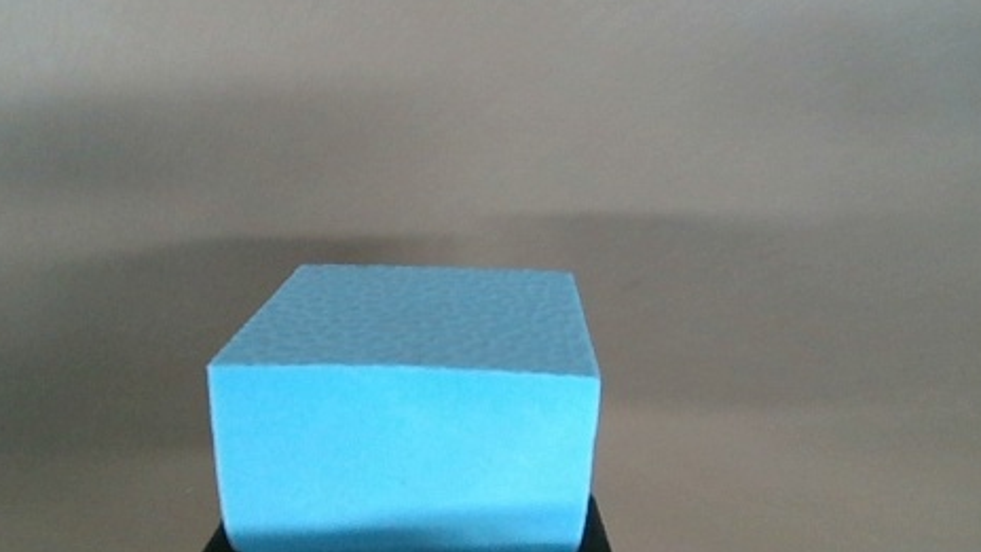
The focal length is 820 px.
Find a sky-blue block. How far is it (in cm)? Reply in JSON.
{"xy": [404, 411], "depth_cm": 12.1}
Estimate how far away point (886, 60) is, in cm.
24.2
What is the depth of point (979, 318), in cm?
26.4
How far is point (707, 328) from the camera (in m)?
0.27
